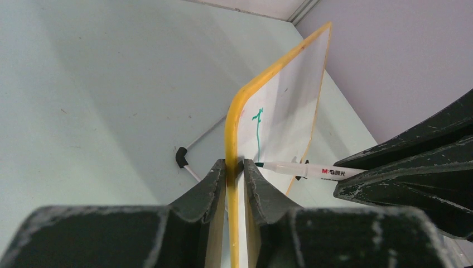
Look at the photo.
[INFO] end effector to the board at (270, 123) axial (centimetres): 4.3
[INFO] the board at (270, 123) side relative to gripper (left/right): right
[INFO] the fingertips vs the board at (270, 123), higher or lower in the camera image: lower
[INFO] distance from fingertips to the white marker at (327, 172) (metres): 0.062
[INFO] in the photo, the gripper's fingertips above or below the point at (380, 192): above
